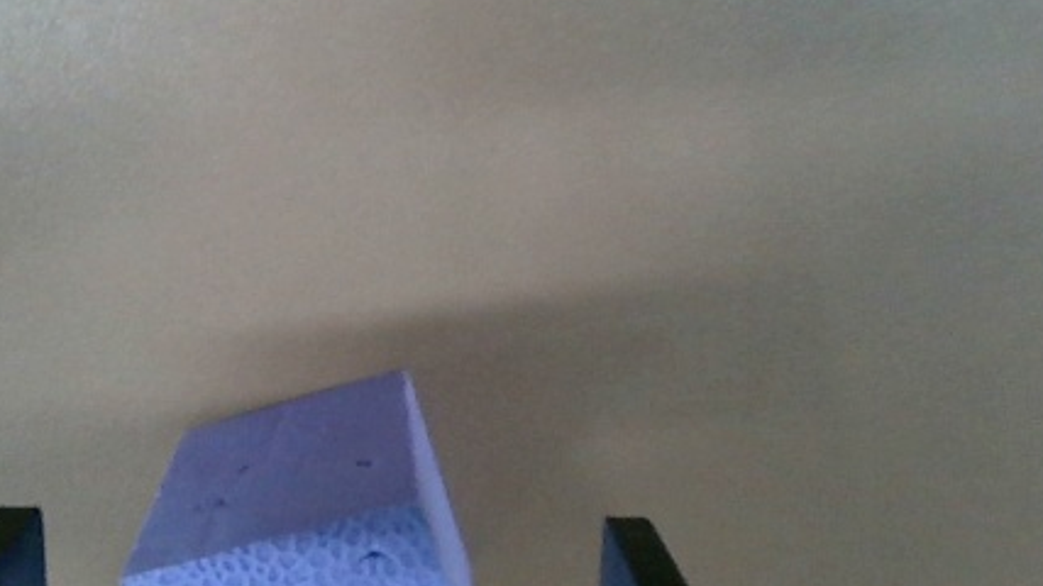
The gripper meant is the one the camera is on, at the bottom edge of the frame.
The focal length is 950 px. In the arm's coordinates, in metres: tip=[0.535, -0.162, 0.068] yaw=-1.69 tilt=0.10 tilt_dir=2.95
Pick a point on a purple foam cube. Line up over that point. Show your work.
Purple foam cube: at (316, 584)
Spot straight below the gripper: (333, 493)
Error right in the image ≈ -0.002 m
Error up in the image ≈ -0.013 m
Image right, in the arm's axes = (cos(yaw), sin(yaw)) = (cos(-1.69), sin(-1.69)) = (-0.119, -0.993)
Image up, in the arm's axes = (-sin(yaw), cos(yaw)) = (0.993, -0.119)
Move = error right × image right + error up × image up = -0.002 × (-0.119, -0.993) + (-0.013) × (0.993, -0.119) = (-0.013, 0.004) m
Target = tip + move = (0.535, -0.162) + (-0.013, 0.004) = (0.522, -0.158) m
Distance to move = √((-0.013)² + 0.004²) = 0.014 m
Lined up already (within 0.02 m)? 0.014 < 0.02, so yes
